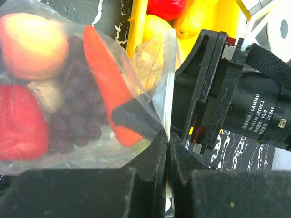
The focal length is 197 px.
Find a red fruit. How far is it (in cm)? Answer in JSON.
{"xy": [9, 118], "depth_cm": 24.9}
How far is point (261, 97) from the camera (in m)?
0.145
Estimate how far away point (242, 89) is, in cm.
14.8
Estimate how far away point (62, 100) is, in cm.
27.6
